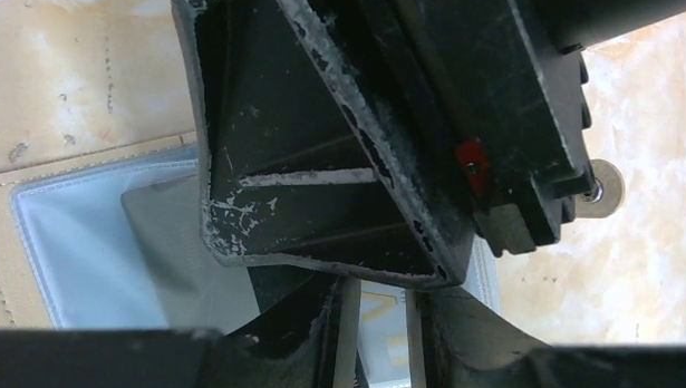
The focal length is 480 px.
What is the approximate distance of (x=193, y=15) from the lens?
7.9 cm

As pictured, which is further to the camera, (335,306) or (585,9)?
(335,306)

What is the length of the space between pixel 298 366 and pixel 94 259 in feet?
0.342

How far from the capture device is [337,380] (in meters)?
0.101

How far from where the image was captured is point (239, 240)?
0.124 meters

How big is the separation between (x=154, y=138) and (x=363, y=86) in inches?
4.06

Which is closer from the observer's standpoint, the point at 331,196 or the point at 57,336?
the point at 57,336

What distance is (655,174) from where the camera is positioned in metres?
0.230

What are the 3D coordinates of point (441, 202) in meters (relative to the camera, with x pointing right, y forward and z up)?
(0.016, 0.078, -0.001)

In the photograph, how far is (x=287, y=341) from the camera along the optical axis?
0.241ft

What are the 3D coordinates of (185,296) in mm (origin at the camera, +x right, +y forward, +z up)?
(-47, 149, -31)

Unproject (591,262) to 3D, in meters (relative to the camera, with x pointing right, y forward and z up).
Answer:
(0.118, 0.220, -0.033)

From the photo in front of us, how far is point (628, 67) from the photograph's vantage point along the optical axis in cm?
21.6

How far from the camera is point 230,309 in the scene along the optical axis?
15.3 cm

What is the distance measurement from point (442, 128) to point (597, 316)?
19.9 centimetres

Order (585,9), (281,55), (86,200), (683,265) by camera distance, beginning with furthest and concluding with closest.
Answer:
(683,265) > (86,200) > (281,55) > (585,9)

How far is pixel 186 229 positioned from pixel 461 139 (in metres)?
0.099

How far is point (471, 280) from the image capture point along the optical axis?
0.196 meters

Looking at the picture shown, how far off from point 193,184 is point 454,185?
0.092m

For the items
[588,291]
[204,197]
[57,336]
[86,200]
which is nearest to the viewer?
[57,336]

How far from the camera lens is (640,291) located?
0.769 ft

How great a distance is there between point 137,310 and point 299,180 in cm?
7.9

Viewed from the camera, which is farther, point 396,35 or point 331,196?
point 331,196
